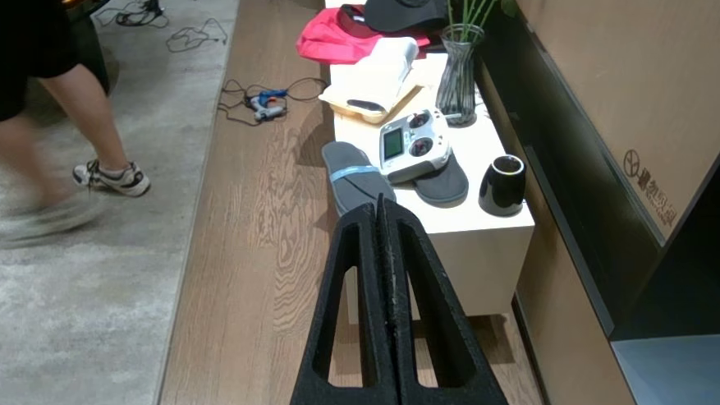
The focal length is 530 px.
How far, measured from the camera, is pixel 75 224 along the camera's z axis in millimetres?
1631

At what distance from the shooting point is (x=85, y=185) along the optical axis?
1761mm

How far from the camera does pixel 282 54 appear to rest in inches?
94.16

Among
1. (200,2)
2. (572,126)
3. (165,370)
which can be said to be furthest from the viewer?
(200,2)

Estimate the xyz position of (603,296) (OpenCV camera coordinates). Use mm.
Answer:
(425, 166, 936)

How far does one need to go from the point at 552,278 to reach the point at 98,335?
44.55 inches

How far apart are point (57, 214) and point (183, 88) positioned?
78.7cm

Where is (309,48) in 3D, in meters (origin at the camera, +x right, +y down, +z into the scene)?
(-0.154, -0.447, 1.546)

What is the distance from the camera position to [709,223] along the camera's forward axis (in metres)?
0.744

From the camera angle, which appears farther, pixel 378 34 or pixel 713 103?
pixel 378 34

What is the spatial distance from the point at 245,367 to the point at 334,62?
87.4cm

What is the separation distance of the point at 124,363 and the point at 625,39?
4.167 ft

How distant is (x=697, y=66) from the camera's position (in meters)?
0.702

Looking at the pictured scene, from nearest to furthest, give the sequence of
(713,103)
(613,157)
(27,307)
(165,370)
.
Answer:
(713,103) → (613,157) → (165,370) → (27,307)

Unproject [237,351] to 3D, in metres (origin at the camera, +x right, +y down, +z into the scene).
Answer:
(-0.317, 0.375, 1.296)

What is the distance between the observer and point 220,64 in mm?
2342

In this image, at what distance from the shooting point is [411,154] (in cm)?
112.2

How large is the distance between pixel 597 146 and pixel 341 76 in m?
0.738

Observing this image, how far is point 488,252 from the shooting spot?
1.110 m

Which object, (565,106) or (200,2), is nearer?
(565,106)

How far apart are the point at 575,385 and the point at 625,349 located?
0.189 meters

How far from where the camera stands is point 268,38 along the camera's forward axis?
2.508 metres

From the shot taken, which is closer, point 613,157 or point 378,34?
point 613,157
